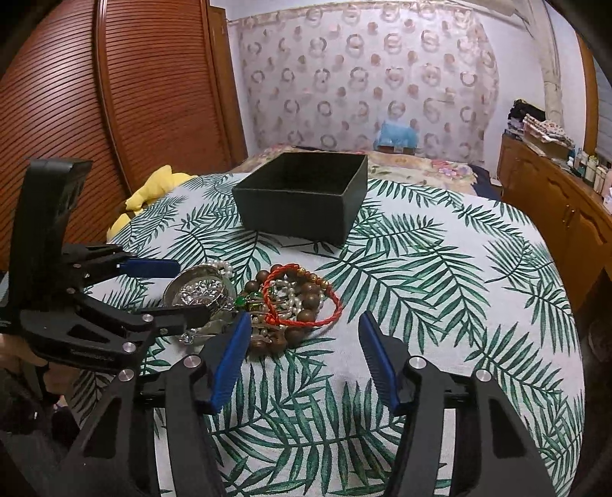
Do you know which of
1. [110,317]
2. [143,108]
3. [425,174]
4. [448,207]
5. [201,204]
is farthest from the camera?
[425,174]

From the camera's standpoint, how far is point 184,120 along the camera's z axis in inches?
37.75

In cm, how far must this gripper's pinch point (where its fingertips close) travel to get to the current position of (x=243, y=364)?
6.7

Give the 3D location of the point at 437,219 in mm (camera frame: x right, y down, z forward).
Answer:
(163, -48, 255)

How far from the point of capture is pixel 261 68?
167.4cm

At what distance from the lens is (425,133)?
161.8 centimetres

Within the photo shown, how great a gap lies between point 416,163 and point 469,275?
1.235 m

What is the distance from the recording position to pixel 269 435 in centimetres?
11.5

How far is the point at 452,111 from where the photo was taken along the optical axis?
1.379 m

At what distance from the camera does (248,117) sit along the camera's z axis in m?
2.079

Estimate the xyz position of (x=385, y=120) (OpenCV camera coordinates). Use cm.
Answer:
(69.7, -119.1, 170.3)

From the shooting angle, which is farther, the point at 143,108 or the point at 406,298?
the point at 143,108

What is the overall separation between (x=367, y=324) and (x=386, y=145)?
79.54 inches

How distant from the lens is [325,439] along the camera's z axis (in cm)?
11.0

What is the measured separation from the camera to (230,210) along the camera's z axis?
333mm

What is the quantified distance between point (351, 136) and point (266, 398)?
2176mm

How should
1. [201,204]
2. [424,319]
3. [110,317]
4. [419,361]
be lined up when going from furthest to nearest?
1. [201,204]
2. [424,319]
3. [110,317]
4. [419,361]

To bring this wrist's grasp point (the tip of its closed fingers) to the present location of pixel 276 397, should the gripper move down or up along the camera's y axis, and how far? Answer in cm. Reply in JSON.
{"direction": "down", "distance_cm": 5.5}

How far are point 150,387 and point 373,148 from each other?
221.1 centimetres

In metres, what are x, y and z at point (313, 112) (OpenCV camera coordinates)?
(0.076, -1.326, 1.853)

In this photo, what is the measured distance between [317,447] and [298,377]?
0.166 feet

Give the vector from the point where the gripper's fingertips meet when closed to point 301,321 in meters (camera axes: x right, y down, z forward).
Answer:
(-0.003, 0.009, 0.037)

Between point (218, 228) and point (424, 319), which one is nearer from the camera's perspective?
point (424, 319)

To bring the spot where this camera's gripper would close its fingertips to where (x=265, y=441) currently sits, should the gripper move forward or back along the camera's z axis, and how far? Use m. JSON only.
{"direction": "back", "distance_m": 0.018}

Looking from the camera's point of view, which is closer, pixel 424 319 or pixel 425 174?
pixel 424 319

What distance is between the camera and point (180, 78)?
0.817m

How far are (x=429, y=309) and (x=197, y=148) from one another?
1.331 m
